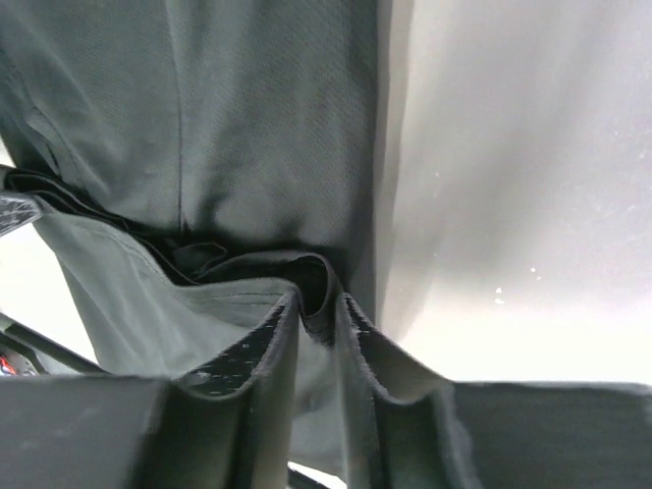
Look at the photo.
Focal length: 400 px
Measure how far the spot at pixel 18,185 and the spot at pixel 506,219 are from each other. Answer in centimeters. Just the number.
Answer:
25.8
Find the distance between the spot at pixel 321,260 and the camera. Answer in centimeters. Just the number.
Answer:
15.7
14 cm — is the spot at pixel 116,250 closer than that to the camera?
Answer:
Nope.
